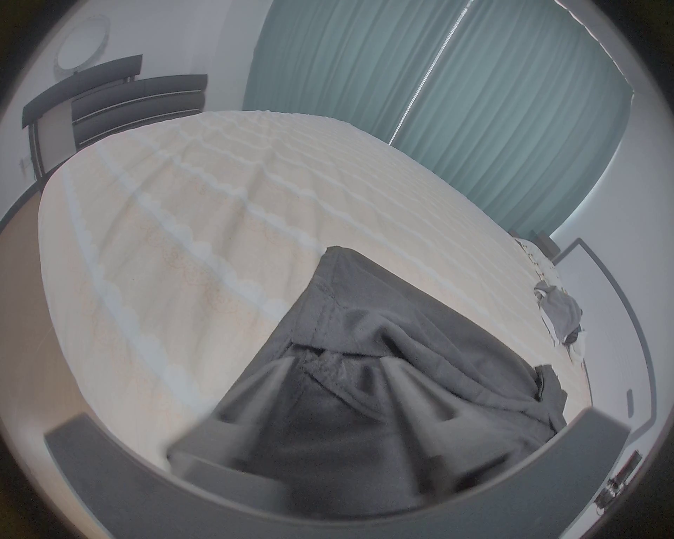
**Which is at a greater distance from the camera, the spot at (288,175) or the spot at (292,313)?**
spot at (288,175)

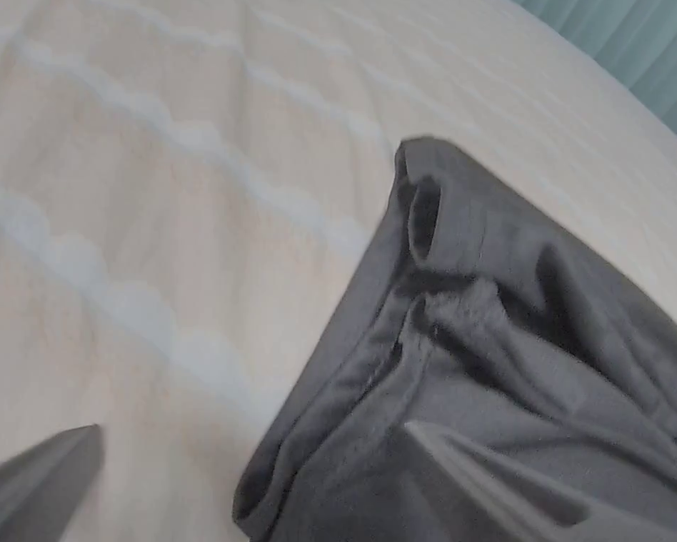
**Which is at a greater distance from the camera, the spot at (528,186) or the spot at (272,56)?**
spot at (528,186)

